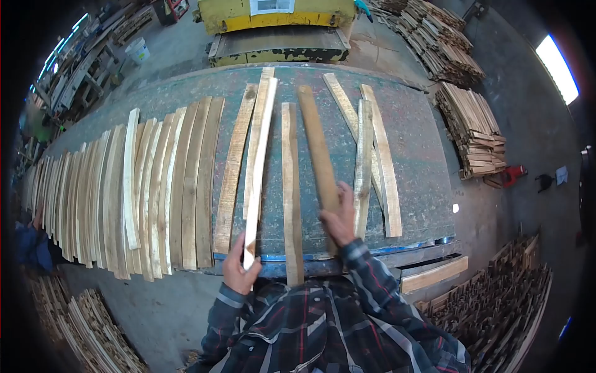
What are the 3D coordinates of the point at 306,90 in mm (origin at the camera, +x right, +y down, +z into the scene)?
(10, -356, 583)

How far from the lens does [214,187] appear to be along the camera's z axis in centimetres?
52.1

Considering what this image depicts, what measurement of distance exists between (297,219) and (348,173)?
0.689ft

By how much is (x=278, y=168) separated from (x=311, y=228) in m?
0.20

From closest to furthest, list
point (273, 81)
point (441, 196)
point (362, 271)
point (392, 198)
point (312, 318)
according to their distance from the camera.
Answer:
point (312, 318)
point (362, 271)
point (273, 81)
point (392, 198)
point (441, 196)

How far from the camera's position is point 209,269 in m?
0.48

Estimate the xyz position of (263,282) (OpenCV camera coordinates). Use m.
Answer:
(-0.129, 0.285, 0.572)

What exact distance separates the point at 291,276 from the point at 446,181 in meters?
0.68

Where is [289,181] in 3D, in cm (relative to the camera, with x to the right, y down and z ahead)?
(-3.8, -3.7, 52.6)

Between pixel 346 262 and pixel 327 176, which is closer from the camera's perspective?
pixel 346 262

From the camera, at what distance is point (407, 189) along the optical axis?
584 mm

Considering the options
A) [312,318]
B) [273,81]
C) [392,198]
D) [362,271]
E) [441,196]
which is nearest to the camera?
[312,318]

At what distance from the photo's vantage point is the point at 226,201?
49.5cm

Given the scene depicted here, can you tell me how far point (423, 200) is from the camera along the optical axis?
58.3cm

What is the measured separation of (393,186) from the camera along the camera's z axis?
21.04 inches

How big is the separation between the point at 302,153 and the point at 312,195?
0.13 meters

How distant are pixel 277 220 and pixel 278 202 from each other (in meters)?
0.05

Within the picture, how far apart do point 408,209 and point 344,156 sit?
0.28m

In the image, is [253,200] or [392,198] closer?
[253,200]

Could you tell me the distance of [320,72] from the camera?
63.4 centimetres

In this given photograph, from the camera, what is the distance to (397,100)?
0.65 metres

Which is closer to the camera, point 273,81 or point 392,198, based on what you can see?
point 273,81

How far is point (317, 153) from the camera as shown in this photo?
522 millimetres
